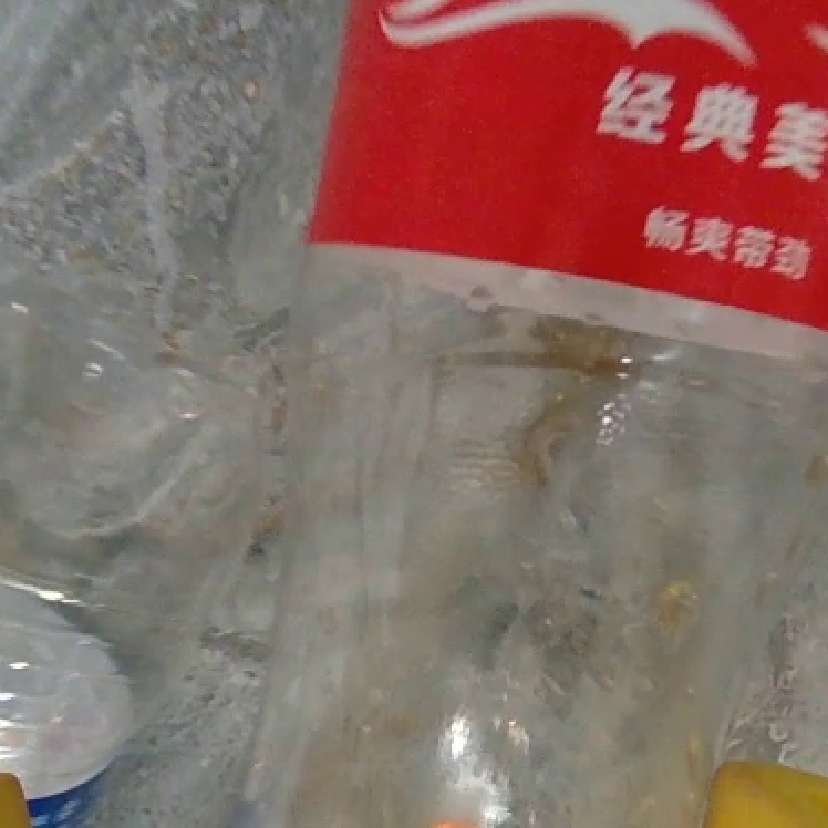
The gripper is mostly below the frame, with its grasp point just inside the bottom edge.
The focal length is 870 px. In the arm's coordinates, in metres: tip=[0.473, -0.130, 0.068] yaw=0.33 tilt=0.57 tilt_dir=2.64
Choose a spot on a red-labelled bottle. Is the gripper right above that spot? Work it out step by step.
Red-labelled bottle: pixel (578, 508)
Going straight down, the gripper lands at: (485, 697)
Error right in the picture ≈ 0.014 m
Error up in the picture ≈ 0.030 m
Picture right, in the arm's axes = (cos(yaw), sin(yaw)) = (cos(0.33), sin(0.33)) = (0.946, 0.324)
Picture up, in the arm's axes = (-sin(yaw), cos(yaw)) = (-0.324, 0.946)
Move = error right × picture right + error up × picture up = 0.014 × (0.946, 0.324) + 0.030 × (-0.324, 0.946) = (0.004, 0.033) m
Goal = tip + move = (0.473, -0.130) + (0.004, 0.033) = (0.477, -0.097) m
Length of the move = √(0.004² + 0.033²) = 0.033 m
Lined up (within 0.02 m)? 0.033 ≥ 0.02, so no
